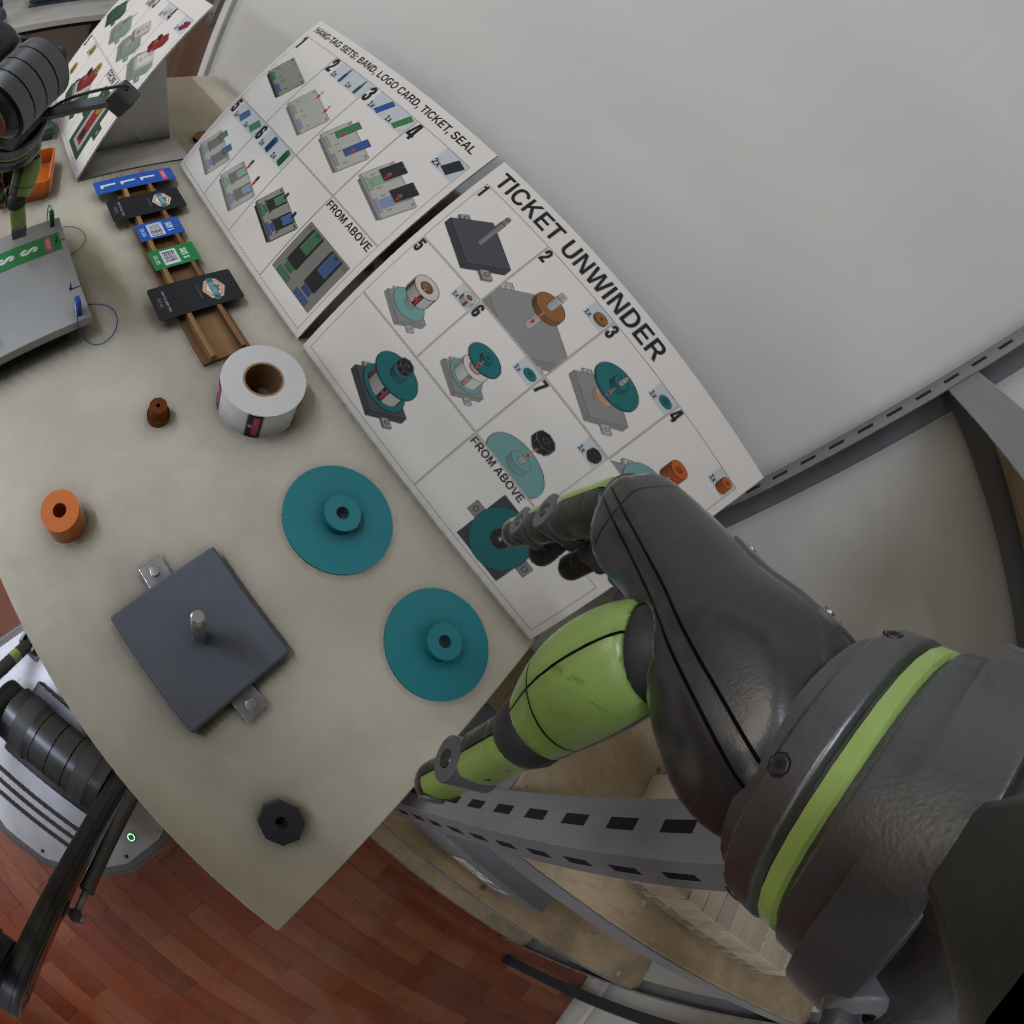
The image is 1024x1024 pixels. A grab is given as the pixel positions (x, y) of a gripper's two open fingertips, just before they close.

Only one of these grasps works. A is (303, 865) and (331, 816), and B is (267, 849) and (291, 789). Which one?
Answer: B

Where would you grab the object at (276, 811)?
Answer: [[251, 837], [305, 800]]

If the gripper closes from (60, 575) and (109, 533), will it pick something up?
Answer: No

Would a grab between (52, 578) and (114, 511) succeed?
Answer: No

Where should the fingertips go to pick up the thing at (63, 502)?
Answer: [[40, 539], [90, 502]]

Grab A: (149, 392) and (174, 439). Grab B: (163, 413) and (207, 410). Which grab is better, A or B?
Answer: A

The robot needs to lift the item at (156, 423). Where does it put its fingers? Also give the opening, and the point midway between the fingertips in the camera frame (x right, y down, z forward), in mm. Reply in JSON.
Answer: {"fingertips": [[136, 418], [180, 415]], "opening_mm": 45, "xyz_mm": [-331, -89, 350]}

